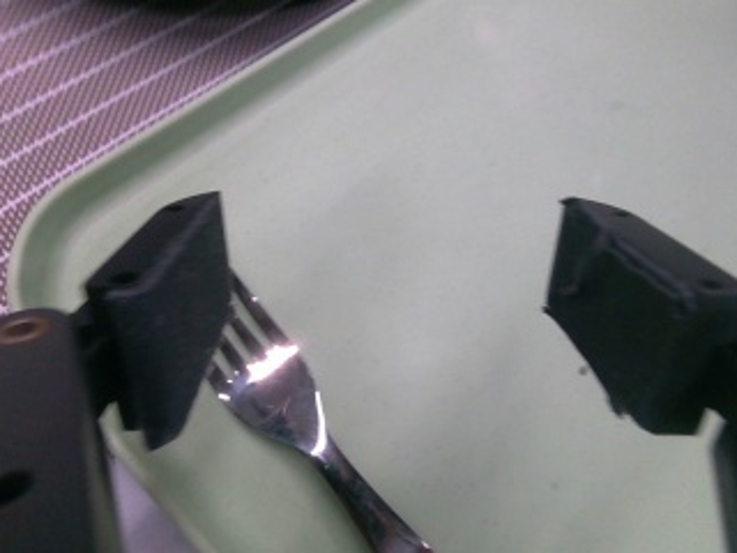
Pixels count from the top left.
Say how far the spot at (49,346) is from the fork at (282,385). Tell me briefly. Straight line: 76mm.
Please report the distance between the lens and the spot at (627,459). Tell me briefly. Roughly 157mm.
